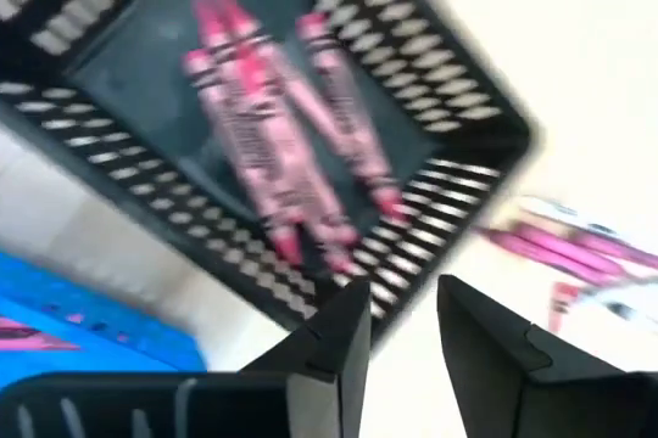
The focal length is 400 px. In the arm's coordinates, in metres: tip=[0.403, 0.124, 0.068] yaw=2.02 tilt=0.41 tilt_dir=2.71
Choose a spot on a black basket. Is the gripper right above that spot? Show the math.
Black basket: pixel (89, 90)
Going straight down, the gripper lands at: (344, 247)
Offset right in the image ≈ -0.094 m
Offset up in the image ≈ 0.062 m
Image right, in the arm's axes = (cos(yaw), sin(yaw)) = (cos(2.02), sin(2.02)) = (-0.434, 0.901)
Image up, in the arm's axes = (-sin(yaw), cos(yaw)) = (-0.901, -0.434)
Move = offset right × image right + offset up × image up = -0.094 × (-0.434, 0.901) + 0.062 × (-0.901, -0.434) = (-0.015, -0.112) m
New position = tip + move = (0.403, 0.124) + (-0.015, -0.112) = (0.388, 0.012) m
Distance to move = √((-0.015)² + (-0.112)²) = 0.113 m
Lined up (within 0.02 m)? 0.113 ≥ 0.02, so no
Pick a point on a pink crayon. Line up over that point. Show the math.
Pink crayon: pixel (255, 163)
Going straight down, the gripper lands at: (344, 247)
Offset right in the image ≈ -0.038 m
Offset up in the image ≈ 0.037 m
Image right, in the arm's axes = (cos(yaw), sin(yaw)) = (cos(2.02), sin(2.02)) = (-0.434, 0.901)
Image up, in the arm's axes = (-sin(yaw), cos(yaw)) = (-0.901, -0.434)
Move = offset right × image right + offset up × image up = -0.038 × (-0.434, 0.901) + 0.037 × (-0.901, -0.434) = (-0.017, -0.050) m
New position = tip + move = (0.403, 0.124) + (-0.017, -0.050) = (0.386, 0.074) m
Distance to move = √((-0.017)² + (-0.050)²) = 0.053 m
Lined up to begin with (within 0.02 m)? 0.053 ≥ 0.02, so no
